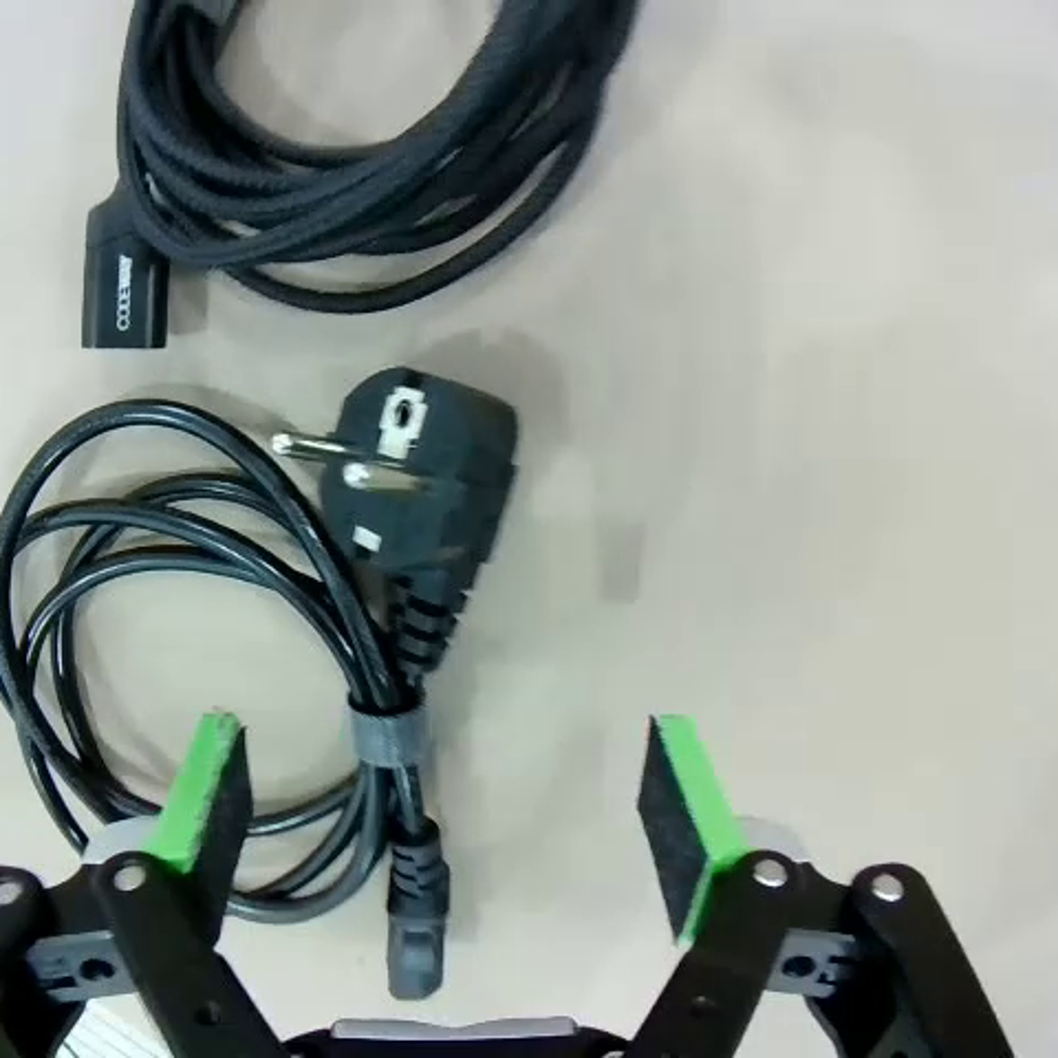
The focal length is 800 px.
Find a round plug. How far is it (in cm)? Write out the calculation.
Location: (419, 452)
Edge pixels: (351, 556), (512, 460)
Size in pixels = sqrt((512 - 351)^2 + (556 - 460)^2) = 187 px
Real size: about 3.5 cm
Distance from the camera = focal length * real size / size in pixels = 800 * 3.5 / 187 = 15.0 cm
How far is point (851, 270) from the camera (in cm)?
13.9
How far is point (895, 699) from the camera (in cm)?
17.0
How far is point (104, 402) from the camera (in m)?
0.176
